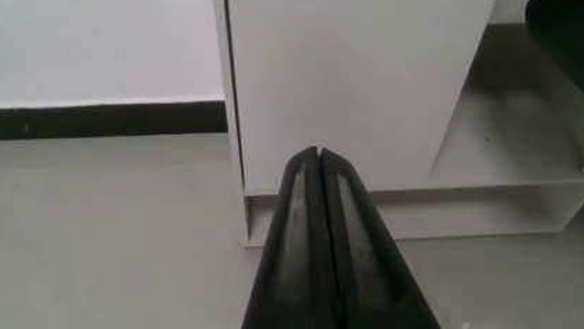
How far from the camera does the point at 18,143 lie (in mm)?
699

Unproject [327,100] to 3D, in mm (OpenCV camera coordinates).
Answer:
(31, -59, 419)

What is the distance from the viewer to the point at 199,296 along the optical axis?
0.557 meters

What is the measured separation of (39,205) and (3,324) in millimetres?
172

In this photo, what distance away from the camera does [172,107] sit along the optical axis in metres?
0.684

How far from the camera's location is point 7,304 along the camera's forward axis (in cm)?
54.1

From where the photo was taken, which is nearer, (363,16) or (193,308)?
(363,16)

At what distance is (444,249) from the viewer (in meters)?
0.621

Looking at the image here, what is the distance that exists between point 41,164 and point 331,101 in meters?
0.491

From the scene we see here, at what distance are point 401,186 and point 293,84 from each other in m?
0.198

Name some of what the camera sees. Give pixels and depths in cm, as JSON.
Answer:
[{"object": "tiled floor", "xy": [45, 275], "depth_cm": 56.8}]

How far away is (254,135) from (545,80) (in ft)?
1.423

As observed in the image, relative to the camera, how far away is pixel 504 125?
590 millimetres

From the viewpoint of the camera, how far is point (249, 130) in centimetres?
43.6

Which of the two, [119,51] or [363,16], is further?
[119,51]

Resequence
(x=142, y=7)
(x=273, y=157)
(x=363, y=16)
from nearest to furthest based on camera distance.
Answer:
(x=363, y=16), (x=273, y=157), (x=142, y=7)

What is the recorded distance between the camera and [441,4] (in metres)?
0.361

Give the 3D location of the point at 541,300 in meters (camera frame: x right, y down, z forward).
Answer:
(0.320, 0.175, 0.582)
